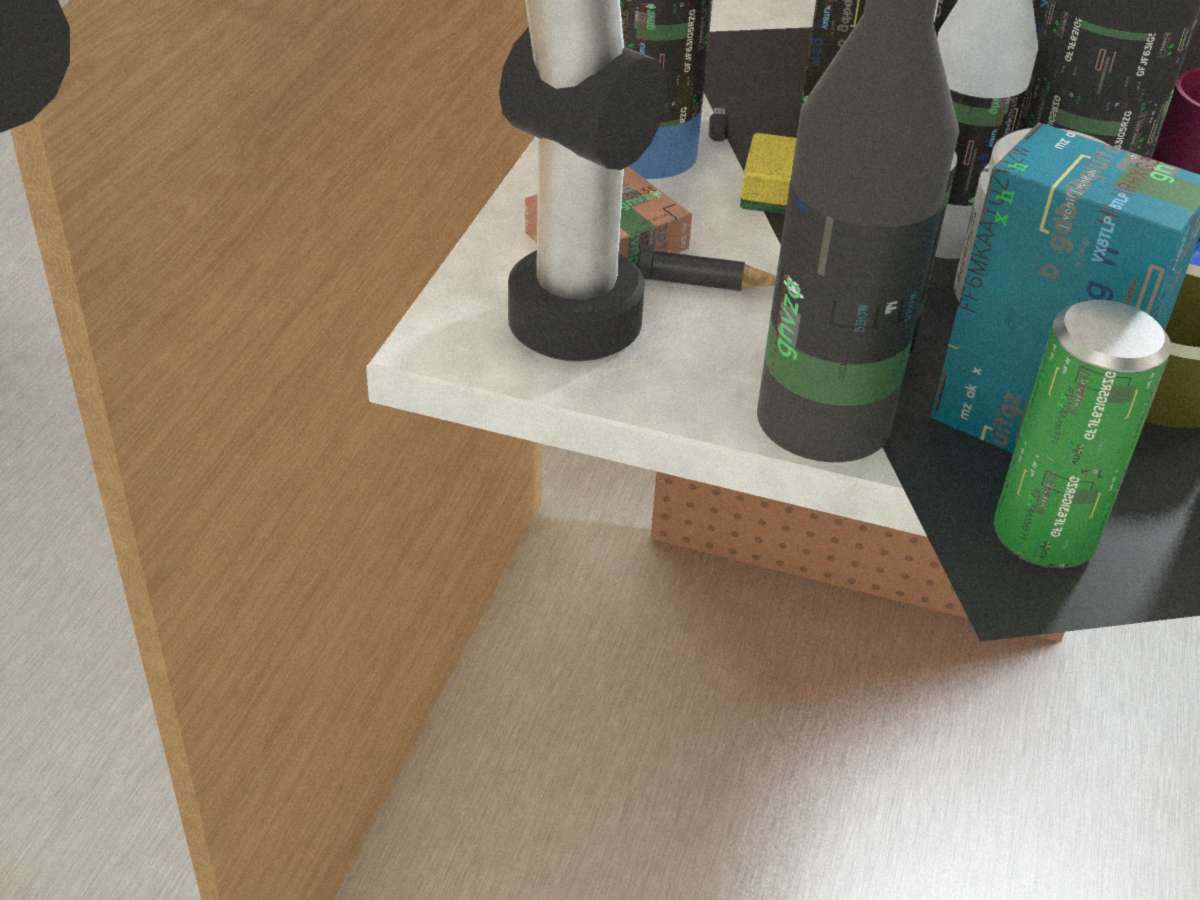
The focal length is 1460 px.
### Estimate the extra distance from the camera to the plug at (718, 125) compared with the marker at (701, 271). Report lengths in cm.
14.7 cm

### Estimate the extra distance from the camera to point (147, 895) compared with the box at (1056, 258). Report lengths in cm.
87.5 cm

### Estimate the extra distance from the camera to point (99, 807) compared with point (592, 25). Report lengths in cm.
96.1 cm

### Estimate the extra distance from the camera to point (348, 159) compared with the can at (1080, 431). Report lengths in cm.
51.3 cm

